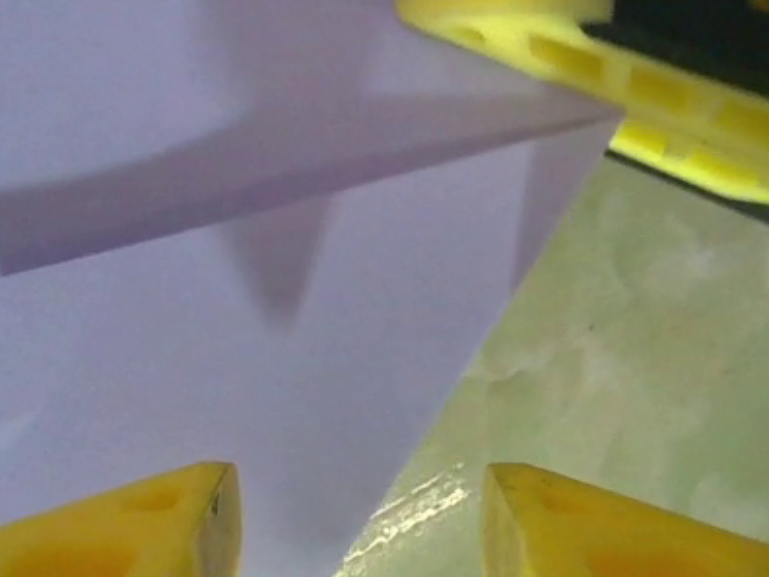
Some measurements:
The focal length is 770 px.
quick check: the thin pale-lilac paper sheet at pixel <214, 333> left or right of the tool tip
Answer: left
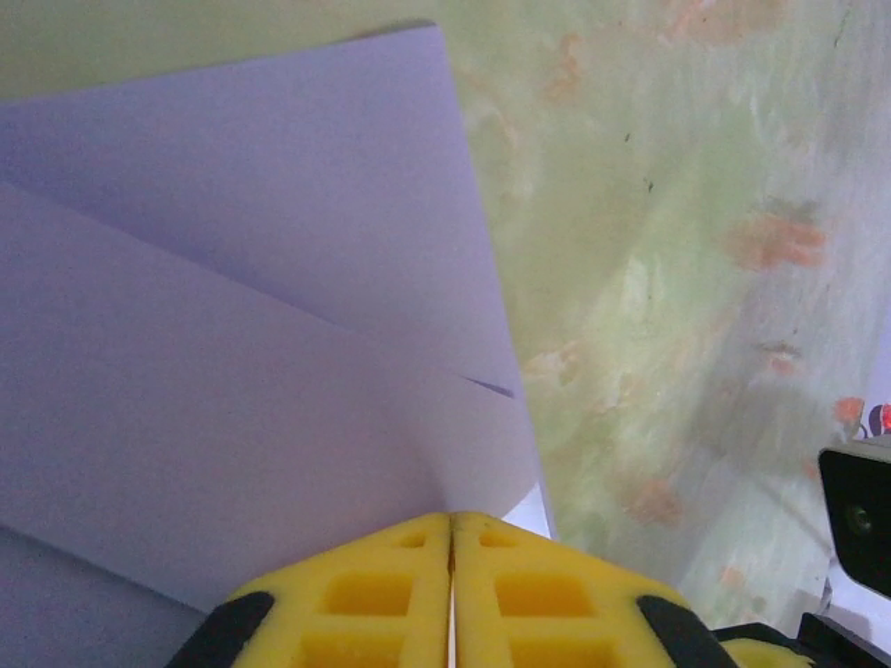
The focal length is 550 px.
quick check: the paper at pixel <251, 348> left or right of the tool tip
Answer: left
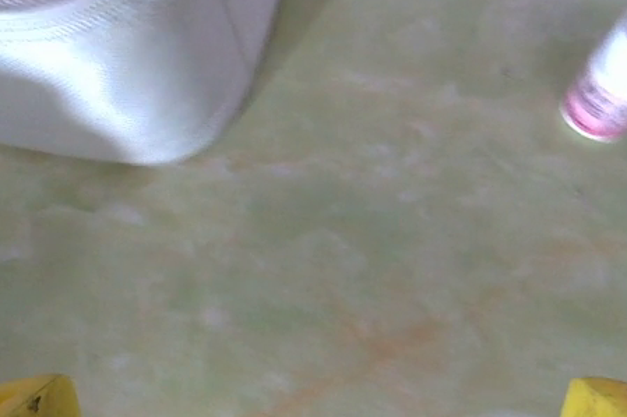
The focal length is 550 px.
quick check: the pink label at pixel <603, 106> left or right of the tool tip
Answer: right
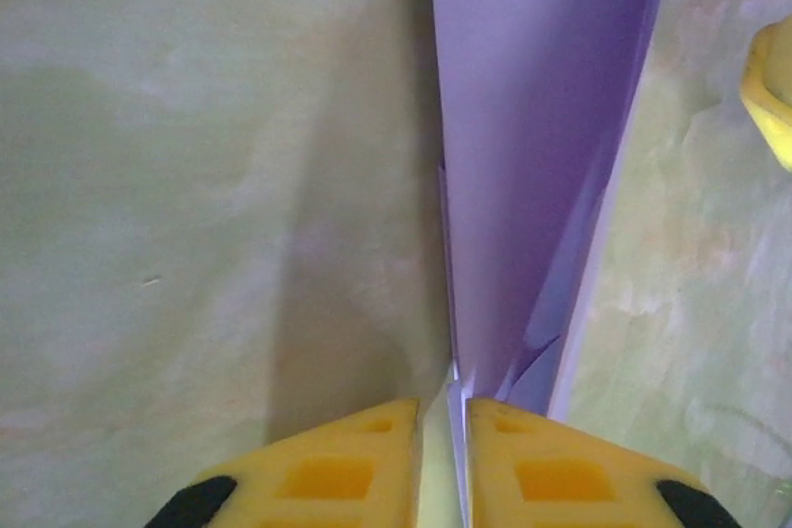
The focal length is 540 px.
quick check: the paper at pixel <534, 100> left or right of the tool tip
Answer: right
